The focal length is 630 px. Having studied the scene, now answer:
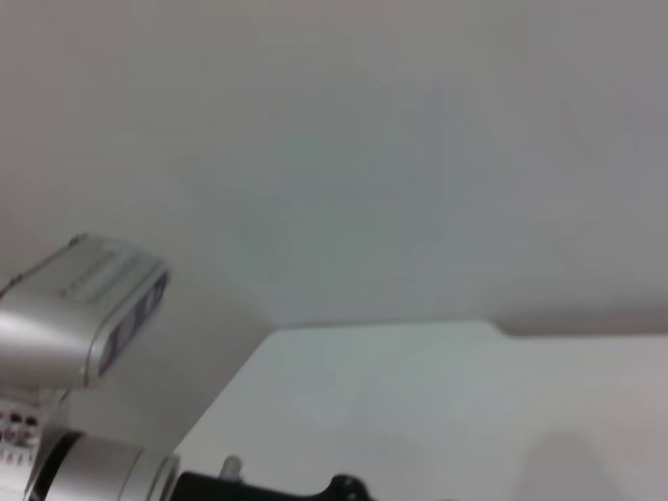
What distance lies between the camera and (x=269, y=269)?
2.435ft

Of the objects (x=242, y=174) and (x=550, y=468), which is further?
(x=242, y=174)

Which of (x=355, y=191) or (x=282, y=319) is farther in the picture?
(x=282, y=319)

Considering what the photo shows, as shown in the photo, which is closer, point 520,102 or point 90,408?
point 520,102

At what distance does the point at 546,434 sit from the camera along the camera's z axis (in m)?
0.430

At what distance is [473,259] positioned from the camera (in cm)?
53.0

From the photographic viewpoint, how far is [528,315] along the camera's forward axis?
541 mm

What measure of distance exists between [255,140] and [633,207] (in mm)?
326

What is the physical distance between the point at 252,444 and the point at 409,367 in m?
0.200

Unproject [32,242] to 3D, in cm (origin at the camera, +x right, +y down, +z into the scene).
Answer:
(-52.9, -1.6, 109.5)

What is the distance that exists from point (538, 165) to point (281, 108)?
0.716 ft

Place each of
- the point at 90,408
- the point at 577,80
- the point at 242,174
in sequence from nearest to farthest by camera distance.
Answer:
the point at 577,80 → the point at 242,174 → the point at 90,408

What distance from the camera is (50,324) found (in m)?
0.215

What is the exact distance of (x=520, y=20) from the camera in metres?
0.358

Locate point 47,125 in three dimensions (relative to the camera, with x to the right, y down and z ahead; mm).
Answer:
(-357, -154, 777)

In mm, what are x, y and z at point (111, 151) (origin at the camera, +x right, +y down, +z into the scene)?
(-268, -117, 742)

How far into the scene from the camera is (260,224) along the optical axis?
0.681 m

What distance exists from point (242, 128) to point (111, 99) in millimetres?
180

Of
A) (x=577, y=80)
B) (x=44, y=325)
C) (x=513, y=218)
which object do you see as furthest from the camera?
(x=513, y=218)

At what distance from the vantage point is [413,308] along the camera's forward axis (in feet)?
2.080

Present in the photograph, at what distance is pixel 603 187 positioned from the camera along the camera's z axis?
1.329ft

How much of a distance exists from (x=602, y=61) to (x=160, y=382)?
3.763 feet

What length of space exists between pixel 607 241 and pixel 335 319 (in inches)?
14.86
